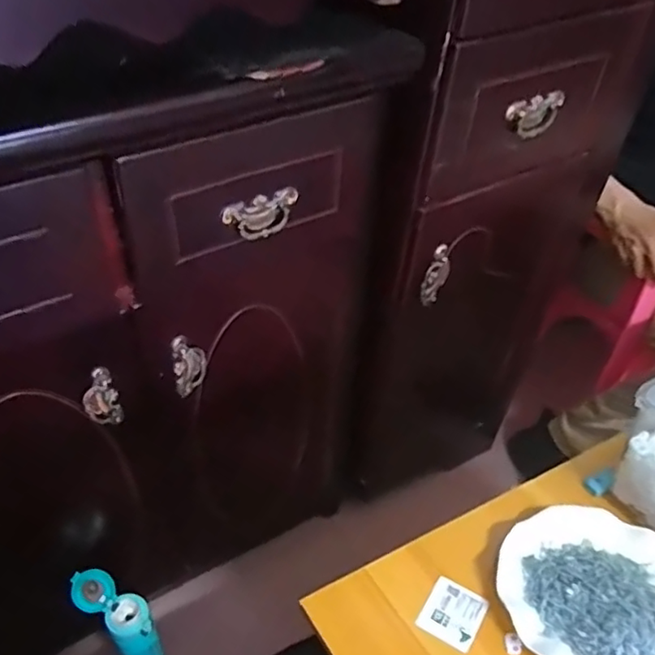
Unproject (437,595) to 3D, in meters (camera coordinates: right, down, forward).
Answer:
(0.103, 0.254, 0.534)

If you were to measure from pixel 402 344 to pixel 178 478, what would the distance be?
396 mm

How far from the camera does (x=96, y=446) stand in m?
0.692

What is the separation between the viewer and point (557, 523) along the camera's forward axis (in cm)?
58.8

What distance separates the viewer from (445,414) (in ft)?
3.660

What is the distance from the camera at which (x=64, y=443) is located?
661mm

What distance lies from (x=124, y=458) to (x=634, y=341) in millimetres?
910

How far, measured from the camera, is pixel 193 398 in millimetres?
749

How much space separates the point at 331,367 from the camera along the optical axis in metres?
0.893

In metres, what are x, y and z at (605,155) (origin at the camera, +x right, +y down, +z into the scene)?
(0.377, -0.226, 0.908)

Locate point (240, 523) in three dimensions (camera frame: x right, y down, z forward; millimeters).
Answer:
(-151, 336, 959)

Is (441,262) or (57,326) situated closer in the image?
(57,326)

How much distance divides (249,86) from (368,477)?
0.754m

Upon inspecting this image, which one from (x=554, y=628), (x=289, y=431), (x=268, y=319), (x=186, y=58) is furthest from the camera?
(x=289, y=431)

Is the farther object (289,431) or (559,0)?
(289,431)

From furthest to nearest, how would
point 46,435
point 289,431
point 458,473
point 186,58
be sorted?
1. point 458,473
2. point 289,431
3. point 46,435
4. point 186,58

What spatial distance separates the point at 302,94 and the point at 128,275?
24.3 cm

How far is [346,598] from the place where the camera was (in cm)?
52.3

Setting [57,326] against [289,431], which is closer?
[57,326]

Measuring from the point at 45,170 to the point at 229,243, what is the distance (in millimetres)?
204

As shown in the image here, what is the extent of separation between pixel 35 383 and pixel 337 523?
2.245 ft

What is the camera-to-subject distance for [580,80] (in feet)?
2.594

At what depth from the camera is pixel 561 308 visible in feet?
4.174
